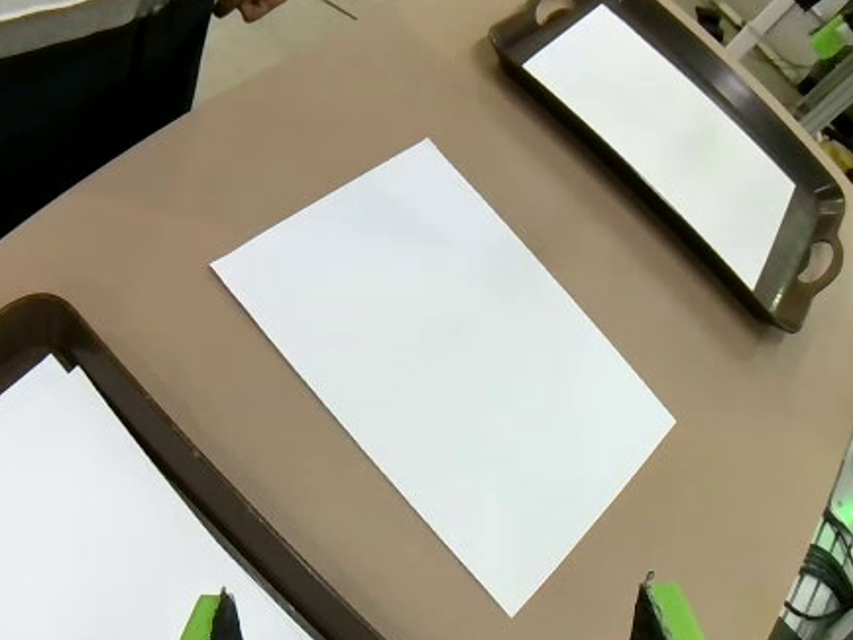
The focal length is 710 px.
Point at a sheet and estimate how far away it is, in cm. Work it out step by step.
Location: (401, 297)
Edge pixels: (318, 201), (594, 521)
Apparent span = sqrt((594 - 318)^2 + (521 - 201)^2) = 423 px
Actual span: about 29.4 cm
Distance = focal length * actual span / apparent span = 710 * 29.4 / 423 = 49.3 cm
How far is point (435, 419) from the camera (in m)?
0.459
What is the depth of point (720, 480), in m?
0.529
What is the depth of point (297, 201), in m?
0.478
